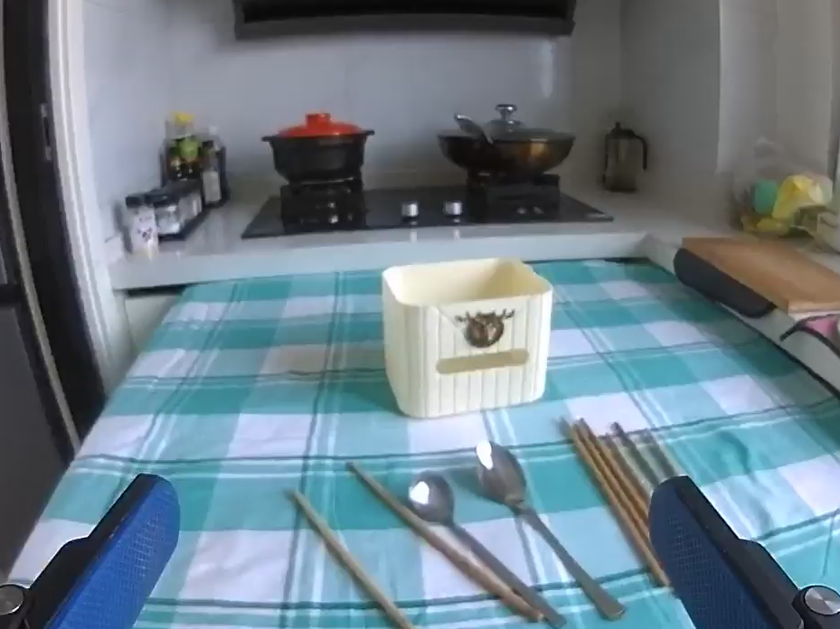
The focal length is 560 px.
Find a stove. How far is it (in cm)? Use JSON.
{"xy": [338, 205], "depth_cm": 116.2}
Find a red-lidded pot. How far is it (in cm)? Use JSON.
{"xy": [324, 148], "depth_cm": 111.3}
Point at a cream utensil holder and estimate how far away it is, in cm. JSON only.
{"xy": [464, 328], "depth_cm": 52.8}
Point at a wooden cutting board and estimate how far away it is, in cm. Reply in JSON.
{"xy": [776, 271], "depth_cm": 72.6}
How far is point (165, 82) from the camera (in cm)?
124.1
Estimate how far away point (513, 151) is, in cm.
110.4
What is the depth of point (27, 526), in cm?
104.6
